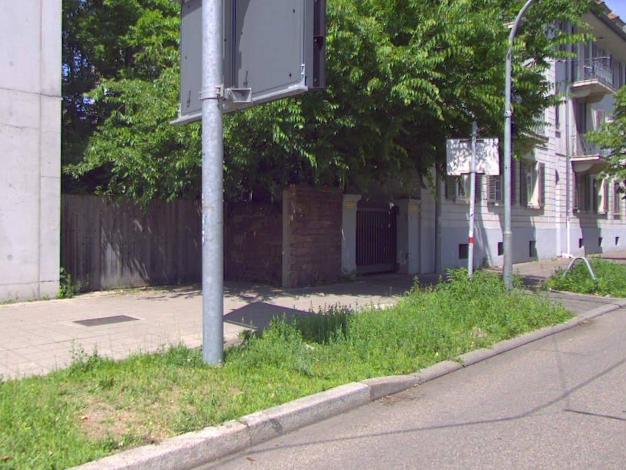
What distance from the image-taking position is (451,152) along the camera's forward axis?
11.9 metres

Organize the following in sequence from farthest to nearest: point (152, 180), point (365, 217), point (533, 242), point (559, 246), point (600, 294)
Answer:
point (559, 246)
point (533, 242)
point (365, 217)
point (600, 294)
point (152, 180)

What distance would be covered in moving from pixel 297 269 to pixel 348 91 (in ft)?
12.9

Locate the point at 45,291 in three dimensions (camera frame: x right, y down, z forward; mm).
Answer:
(-4771, 986, 9925)

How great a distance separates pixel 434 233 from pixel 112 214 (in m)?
9.72

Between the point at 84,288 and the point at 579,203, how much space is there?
24.5 m

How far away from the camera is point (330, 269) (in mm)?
13829

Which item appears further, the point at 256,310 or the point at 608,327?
the point at 608,327

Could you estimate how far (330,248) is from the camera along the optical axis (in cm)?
1380

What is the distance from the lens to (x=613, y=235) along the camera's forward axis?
3407 centimetres

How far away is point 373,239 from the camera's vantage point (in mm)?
18217

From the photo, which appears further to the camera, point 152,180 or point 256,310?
point 152,180

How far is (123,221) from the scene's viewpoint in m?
11.9

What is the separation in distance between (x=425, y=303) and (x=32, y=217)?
6.89 m

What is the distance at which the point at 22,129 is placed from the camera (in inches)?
373

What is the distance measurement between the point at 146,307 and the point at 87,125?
6.32m

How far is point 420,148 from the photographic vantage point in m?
13.6

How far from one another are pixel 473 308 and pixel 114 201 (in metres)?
6.85

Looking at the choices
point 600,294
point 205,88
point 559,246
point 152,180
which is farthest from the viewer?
point 559,246

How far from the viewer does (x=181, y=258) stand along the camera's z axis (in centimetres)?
1323

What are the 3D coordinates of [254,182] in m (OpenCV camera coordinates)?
(-1.28, -1.09, 12.65)

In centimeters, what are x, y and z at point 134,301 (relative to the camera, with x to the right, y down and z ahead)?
(-314, 113, 1005)
